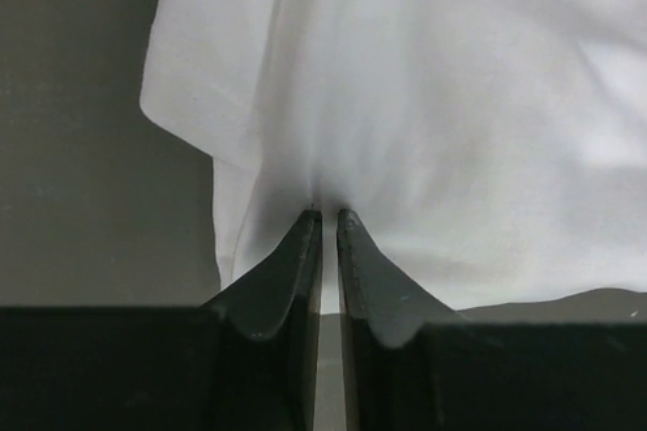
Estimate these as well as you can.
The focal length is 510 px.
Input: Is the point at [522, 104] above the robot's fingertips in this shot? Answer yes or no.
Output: Yes.
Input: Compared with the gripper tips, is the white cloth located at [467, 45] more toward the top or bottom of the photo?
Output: Top.
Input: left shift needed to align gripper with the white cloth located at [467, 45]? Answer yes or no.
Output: no
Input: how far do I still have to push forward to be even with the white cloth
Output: Approximately 1.4 inches.
